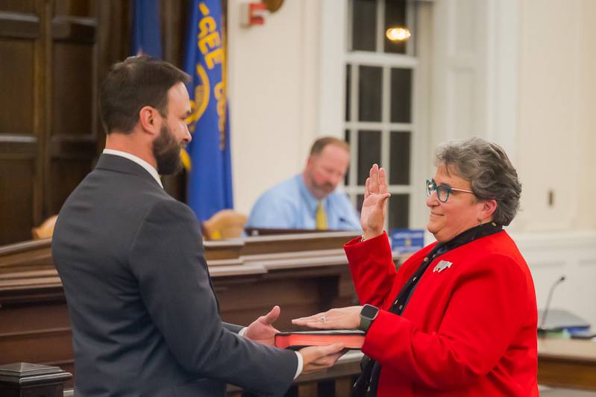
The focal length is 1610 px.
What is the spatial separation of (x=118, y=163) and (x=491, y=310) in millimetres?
834

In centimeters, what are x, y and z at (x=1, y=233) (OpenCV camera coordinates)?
(-144, 17, 780)

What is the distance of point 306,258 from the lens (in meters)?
5.64

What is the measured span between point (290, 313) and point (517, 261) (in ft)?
7.15

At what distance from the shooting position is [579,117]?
42.3 feet

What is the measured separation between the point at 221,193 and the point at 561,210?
4.97 metres

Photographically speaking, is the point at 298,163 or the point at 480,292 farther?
the point at 298,163

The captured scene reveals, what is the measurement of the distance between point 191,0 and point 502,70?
4373 mm

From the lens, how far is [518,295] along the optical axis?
3370 mm

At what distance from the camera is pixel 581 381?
525 centimetres

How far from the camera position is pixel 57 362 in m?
4.62

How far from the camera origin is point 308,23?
10149mm

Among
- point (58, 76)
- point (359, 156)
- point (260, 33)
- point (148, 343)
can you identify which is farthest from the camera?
point (359, 156)

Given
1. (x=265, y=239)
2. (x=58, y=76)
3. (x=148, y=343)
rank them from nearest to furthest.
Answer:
(x=148, y=343)
(x=265, y=239)
(x=58, y=76)

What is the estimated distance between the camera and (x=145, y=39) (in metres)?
7.93

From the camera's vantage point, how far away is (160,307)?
9.50ft

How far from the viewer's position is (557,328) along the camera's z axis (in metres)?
6.66

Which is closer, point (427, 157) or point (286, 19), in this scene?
point (286, 19)

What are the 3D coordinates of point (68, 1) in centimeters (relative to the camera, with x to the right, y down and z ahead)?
(-116, -100, 817)

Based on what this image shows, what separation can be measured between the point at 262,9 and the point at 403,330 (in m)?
6.37

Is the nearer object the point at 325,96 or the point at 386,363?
the point at 386,363

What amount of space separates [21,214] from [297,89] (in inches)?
106

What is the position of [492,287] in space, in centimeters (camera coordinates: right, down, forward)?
(40, 19, 335)
